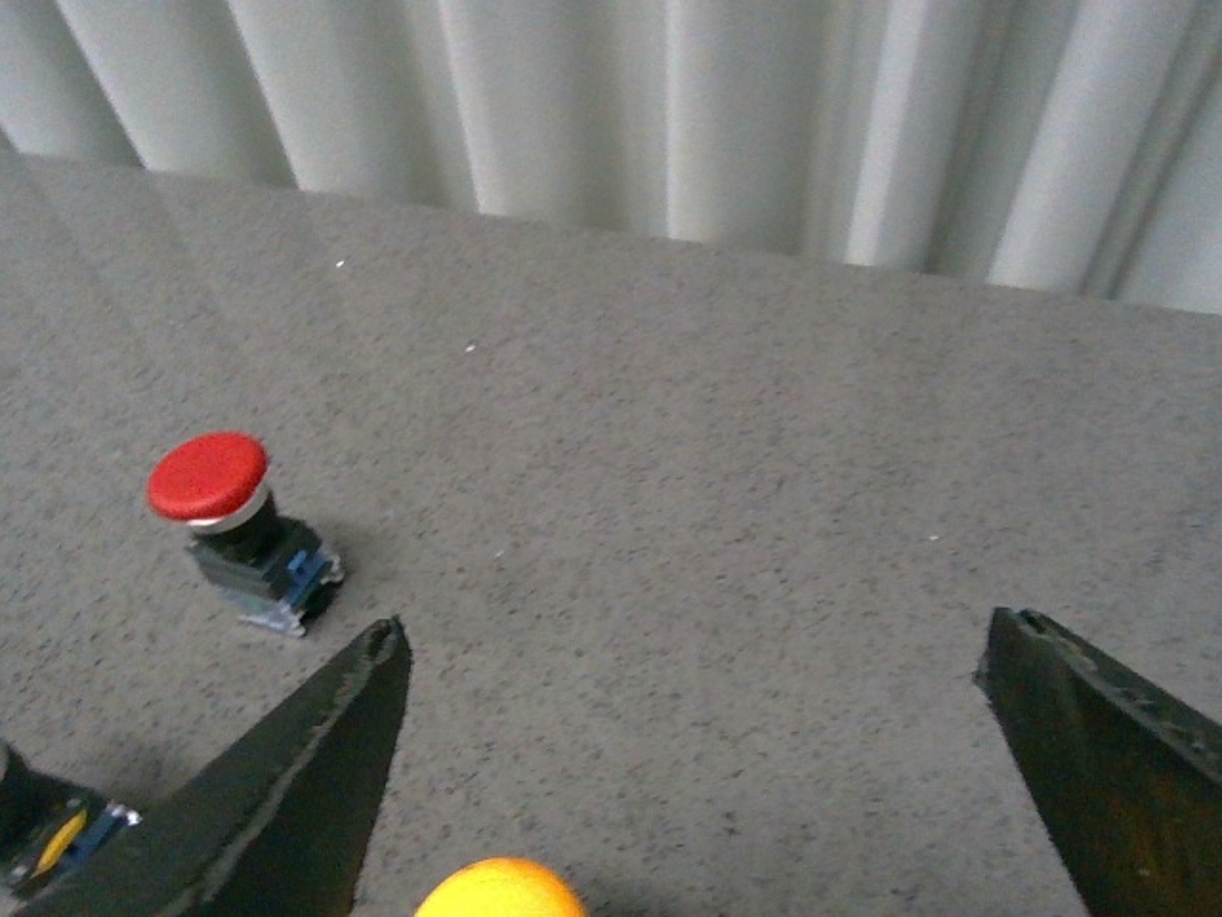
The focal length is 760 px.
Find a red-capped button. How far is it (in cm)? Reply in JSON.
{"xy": [210, 476], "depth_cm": 25.7}
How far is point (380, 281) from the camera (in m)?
0.484
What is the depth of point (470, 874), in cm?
16.3
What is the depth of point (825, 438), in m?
0.357
